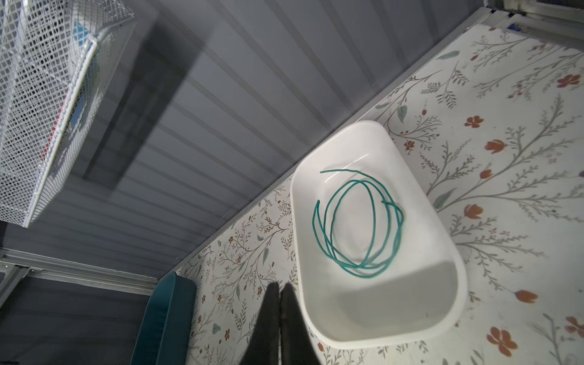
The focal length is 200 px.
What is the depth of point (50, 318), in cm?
60.4
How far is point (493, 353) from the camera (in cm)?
16.7
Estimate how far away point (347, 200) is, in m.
0.326
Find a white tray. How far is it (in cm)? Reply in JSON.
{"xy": [394, 309], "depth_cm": 22.2}
